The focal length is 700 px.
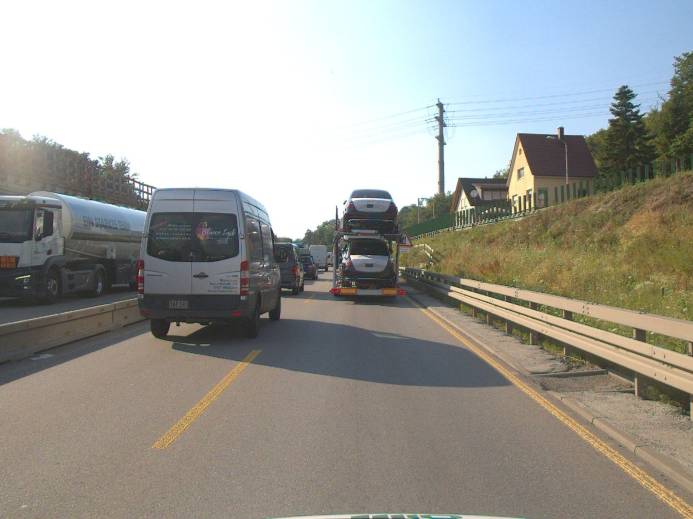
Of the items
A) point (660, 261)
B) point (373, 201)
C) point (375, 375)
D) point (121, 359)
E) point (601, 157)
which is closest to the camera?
point (375, 375)

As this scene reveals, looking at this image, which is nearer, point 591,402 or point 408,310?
point 591,402

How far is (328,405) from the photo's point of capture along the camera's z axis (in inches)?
287

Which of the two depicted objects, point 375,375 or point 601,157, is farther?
point 601,157

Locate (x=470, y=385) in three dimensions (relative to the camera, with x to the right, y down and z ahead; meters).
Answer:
(1.52, 1.47, 8.57)

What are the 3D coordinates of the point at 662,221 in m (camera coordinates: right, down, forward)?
(12.62, -1.45, 27.51)

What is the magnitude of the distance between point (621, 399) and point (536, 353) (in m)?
3.37

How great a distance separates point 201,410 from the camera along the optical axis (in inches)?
277

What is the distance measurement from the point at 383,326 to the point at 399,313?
12.2ft

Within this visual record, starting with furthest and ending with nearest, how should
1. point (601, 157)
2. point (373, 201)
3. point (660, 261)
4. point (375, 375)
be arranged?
point (601, 157)
point (660, 261)
point (373, 201)
point (375, 375)

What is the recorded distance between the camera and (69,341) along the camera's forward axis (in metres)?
11.9

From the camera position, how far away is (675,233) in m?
24.7

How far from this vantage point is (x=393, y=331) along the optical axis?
14.5 meters

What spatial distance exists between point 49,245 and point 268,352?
11985 mm

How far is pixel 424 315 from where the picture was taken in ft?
60.7

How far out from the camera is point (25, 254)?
19670 mm

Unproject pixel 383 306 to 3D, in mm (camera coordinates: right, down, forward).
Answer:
(1160, 1405, 21894)

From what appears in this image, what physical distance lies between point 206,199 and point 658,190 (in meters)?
26.7

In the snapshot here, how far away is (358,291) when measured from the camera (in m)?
23.1

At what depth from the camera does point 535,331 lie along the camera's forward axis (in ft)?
40.3

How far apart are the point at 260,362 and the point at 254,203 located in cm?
425

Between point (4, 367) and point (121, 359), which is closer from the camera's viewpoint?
point (4, 367)

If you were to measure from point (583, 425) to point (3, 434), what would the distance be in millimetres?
5159
